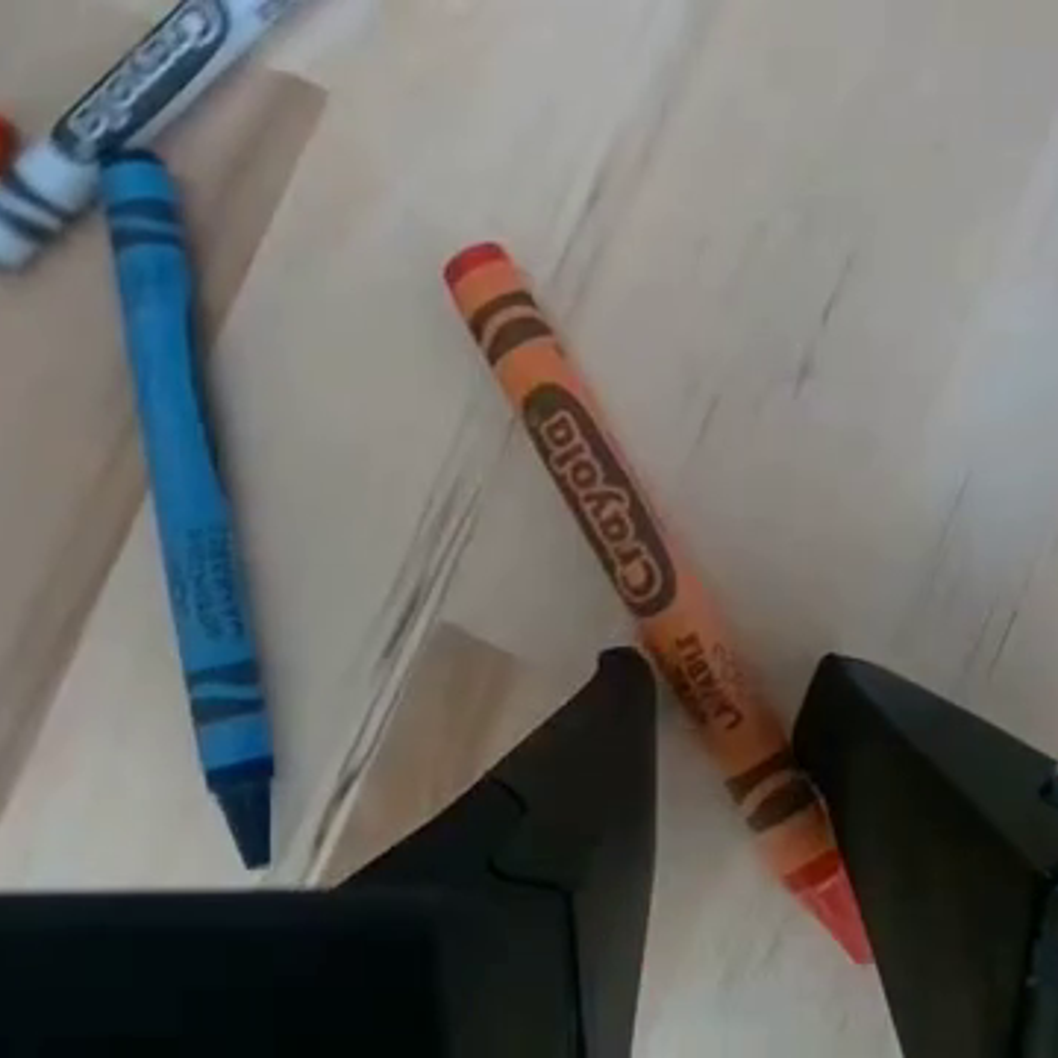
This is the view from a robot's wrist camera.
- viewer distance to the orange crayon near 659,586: 8.8 centimetres
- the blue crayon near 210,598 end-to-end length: 7.1 centimetres
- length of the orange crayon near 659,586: 7.6 centimetres
